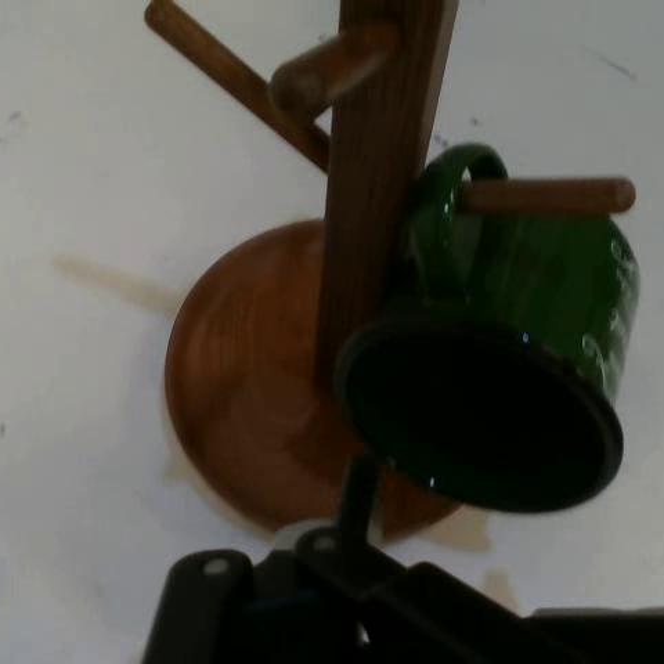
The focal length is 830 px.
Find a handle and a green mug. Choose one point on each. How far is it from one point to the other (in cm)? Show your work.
Handle: at (433, 201), depth ~ 22.8 cm
Green mug: at (480, 383), depth ~ 27.8 cm
Offset in the image plane ~ 5.6 cm
Depth offset = 27.8 - 22.8 = 5.0 cm
Distance = sqrt(offset in the image plane**2 + depth offset**2) = sqrt(5.6**2 + 5.0**2) = 7.5 cm
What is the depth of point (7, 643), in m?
0.30
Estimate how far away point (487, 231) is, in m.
0.26
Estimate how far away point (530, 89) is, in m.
0.48
